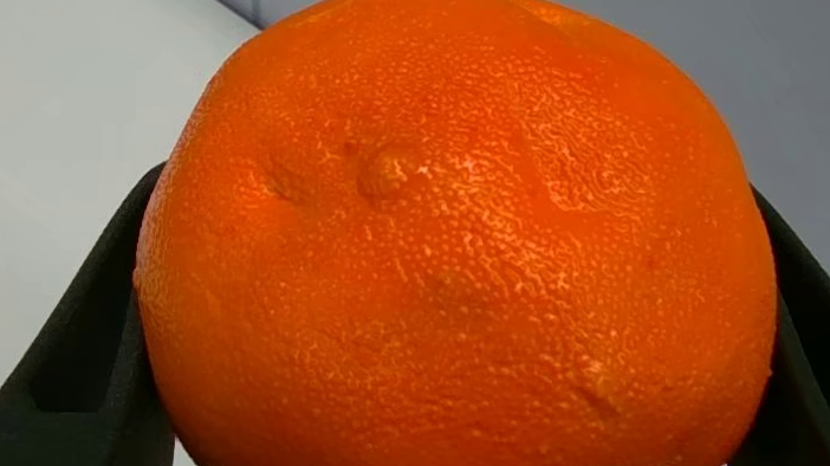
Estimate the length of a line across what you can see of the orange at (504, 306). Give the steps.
Actual span ≈ 6.7 cm
Edge pixels: (147, 213), (768, 375)
Apparent span = √((768 − 147)² + (375 − 213)²) = 642 px
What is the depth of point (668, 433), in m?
0.067
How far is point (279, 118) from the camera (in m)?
0.078
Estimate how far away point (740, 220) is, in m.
0.078
